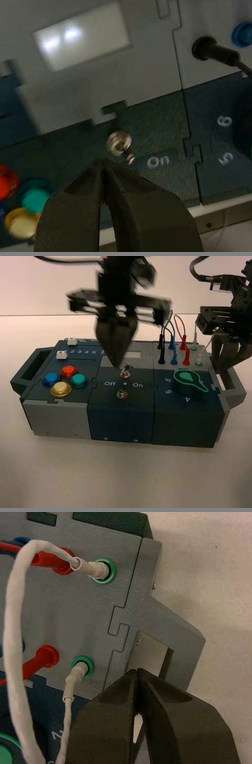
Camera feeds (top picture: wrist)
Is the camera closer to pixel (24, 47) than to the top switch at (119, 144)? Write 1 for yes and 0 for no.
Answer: 1
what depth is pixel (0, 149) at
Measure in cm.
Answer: 15.2 centimeters
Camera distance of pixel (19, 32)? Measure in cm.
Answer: 12.2 centimeters
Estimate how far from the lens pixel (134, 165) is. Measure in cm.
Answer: 17.6 centimeters
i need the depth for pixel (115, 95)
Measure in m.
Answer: 0.149 meters
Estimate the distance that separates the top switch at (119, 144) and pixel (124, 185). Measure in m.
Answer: 0.065 meters
